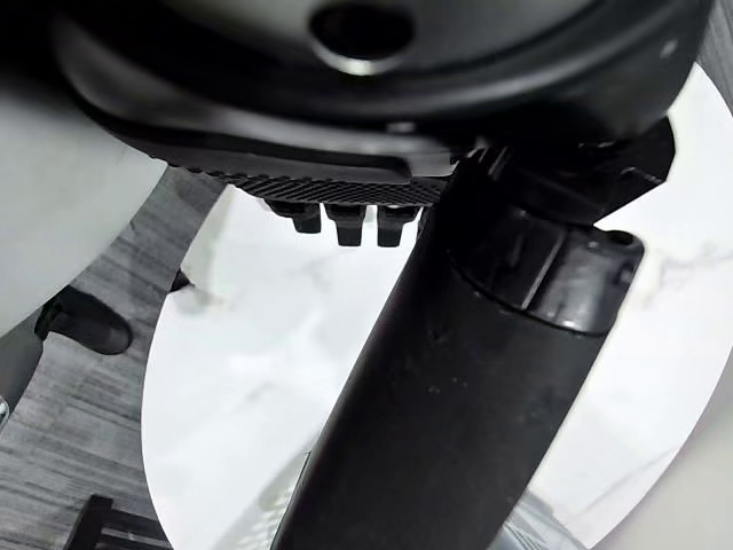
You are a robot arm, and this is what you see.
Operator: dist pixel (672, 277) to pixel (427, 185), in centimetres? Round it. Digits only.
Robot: 48
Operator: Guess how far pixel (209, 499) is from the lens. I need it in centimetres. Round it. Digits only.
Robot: 31
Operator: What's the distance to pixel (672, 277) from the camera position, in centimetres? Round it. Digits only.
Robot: 41
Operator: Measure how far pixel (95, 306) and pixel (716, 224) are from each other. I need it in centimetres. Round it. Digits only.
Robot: 93
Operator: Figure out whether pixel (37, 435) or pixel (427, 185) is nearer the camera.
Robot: pixel (427, 185)
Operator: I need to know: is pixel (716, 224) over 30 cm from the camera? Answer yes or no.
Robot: yes
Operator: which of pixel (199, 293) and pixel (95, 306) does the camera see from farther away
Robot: pixel (95, 306)
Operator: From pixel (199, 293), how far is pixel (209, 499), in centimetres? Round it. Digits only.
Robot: 20
